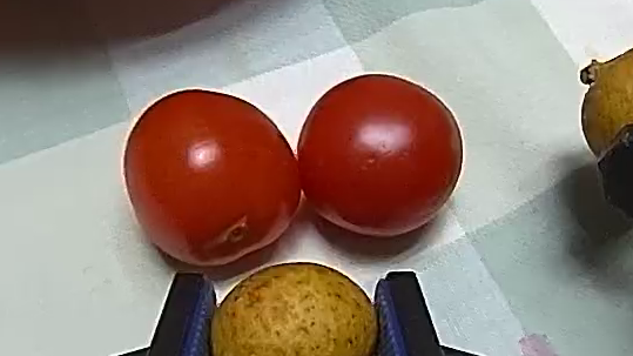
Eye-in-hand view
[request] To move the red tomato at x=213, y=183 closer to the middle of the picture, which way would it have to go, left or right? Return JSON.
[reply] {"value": "right"}
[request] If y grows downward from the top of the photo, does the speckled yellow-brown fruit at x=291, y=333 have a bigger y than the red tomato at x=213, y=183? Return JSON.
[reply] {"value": "yes"}
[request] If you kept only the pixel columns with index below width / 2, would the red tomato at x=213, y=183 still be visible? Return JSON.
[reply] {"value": "yes"}
